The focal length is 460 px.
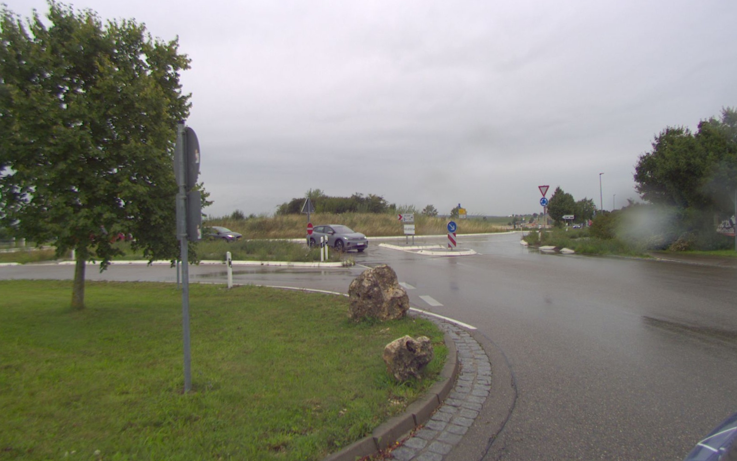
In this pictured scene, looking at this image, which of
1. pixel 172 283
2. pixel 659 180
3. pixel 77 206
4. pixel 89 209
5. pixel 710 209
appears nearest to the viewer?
pixel 89 209

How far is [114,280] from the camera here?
17.8m

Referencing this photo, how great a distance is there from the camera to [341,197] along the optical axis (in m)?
58.0

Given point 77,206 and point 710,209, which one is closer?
point 77,206

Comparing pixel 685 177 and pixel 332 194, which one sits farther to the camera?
pixel 332 194

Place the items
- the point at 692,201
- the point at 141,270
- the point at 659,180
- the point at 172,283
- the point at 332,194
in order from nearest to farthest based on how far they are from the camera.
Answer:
the point at 172,283 < the point at 141,270 < the point at 692,201 < the point at 659,180 < the point at 332,194

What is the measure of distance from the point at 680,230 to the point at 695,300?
18.6 m

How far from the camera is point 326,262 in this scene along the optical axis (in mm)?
20635

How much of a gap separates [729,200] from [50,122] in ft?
84.5

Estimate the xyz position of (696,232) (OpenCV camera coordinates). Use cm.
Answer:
(1595, 7, 2317)

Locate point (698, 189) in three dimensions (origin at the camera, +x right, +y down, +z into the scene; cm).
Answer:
(1541, -187, 2218)

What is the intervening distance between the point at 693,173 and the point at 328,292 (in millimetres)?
19563

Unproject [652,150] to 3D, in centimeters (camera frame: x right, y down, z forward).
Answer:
(1675, -459, 2793)

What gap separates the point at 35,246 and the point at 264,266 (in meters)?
12.4

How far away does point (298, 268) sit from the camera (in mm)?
21312

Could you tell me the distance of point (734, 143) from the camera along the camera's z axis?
837 inches

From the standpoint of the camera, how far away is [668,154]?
90.1ft

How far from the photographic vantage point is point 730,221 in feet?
70.8

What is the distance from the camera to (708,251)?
69.7ft

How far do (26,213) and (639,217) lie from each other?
2889 centimetres

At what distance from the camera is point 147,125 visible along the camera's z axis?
812 cm

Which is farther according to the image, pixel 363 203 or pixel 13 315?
pixel 363 203

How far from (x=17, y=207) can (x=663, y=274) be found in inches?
615
